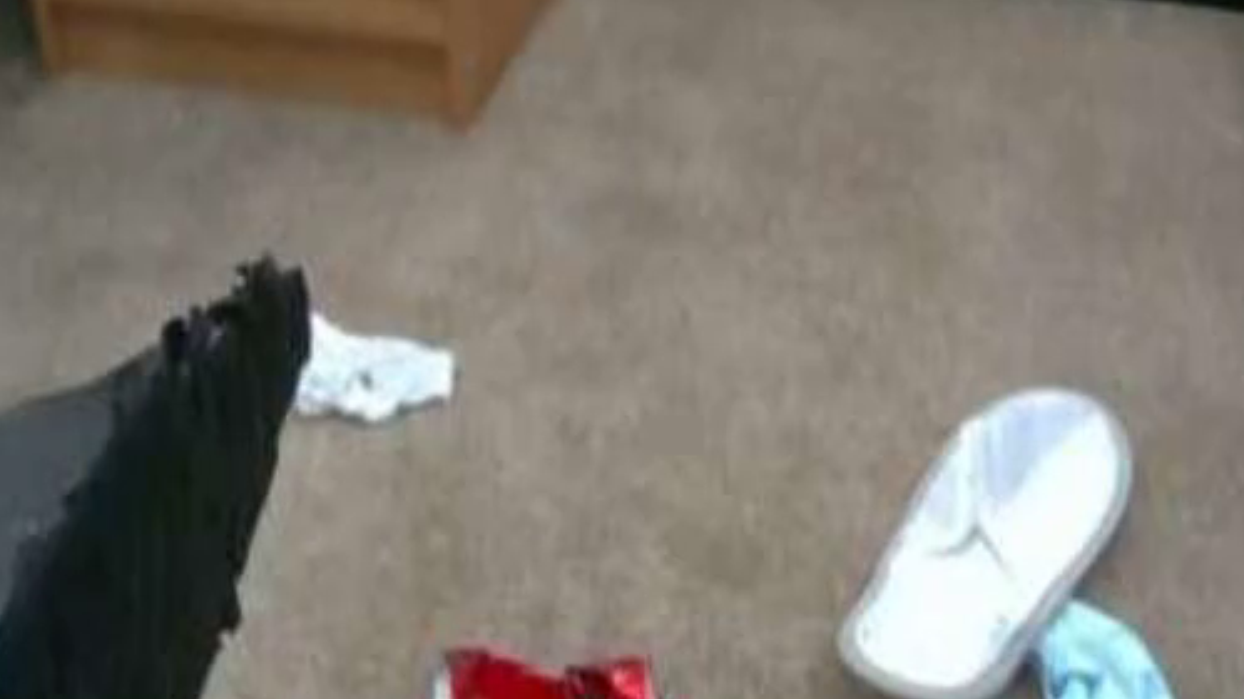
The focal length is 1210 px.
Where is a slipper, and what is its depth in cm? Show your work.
Location: (1023, 498)
Edge pixels: (913, 496), (1066, 598)
Span in the image = √((1066 − 913)² + (598 − 496)²) = 184 px
True span ≈ 9.4 cm
Depth = focal length × true span / span in the image = 1210 × 9.4 / 184 = 61.8 cm
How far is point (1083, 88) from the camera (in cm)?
110.5
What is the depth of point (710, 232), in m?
0.923
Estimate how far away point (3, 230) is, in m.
0.894
